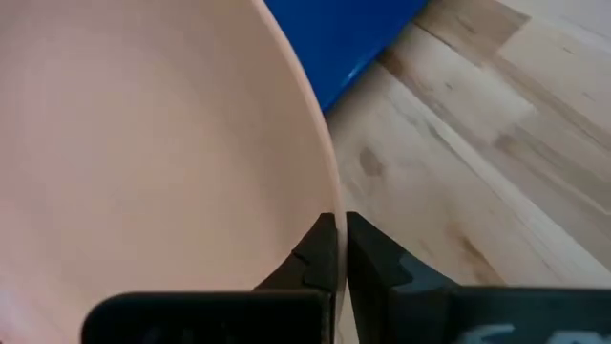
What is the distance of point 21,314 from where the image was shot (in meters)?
0.156

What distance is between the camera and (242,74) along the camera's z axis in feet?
0.376

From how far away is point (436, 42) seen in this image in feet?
0.848

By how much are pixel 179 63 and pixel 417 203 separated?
18.8 cm

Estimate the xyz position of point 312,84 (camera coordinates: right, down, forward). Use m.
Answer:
(0.000, -0.097, 0.341)

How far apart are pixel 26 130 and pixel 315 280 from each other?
0.528ft

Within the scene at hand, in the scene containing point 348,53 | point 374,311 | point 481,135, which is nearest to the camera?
point 374,311

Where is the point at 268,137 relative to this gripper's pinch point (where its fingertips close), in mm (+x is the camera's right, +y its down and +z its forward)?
(-27, -32, 10)

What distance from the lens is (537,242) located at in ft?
0.606

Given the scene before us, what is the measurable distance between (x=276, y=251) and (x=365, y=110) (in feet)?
0.643

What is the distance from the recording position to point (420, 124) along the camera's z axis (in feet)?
0.824

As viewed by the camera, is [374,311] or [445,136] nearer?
[374,311]

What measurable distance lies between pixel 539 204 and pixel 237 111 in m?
0.186

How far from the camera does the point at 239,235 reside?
0.137 meters

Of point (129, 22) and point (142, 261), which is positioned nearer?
point (129, 22)

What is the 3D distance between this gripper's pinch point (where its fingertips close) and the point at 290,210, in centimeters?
2.4

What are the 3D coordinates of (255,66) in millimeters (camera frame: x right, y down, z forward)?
(-20, -38, 110)

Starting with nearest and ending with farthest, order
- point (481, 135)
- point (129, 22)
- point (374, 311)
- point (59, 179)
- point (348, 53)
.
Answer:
point (374, 311) → point (129, 22) → point (59, 179) → point (481, 135) → point (348, 53)

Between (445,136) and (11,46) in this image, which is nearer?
(11,46)

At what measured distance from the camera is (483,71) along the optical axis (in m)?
0.228

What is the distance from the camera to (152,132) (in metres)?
0.137

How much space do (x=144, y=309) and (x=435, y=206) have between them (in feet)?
0.732

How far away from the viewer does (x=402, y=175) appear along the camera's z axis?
0.825 feet

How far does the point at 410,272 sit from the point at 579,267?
168 mm

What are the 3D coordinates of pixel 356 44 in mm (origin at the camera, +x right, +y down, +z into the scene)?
(45, -130, 314)

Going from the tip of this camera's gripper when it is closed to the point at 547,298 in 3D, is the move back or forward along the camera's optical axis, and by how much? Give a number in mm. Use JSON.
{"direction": "back", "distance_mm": 74}

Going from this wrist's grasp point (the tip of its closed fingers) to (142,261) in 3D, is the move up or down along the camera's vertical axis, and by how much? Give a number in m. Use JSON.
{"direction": "down", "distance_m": 0.024}
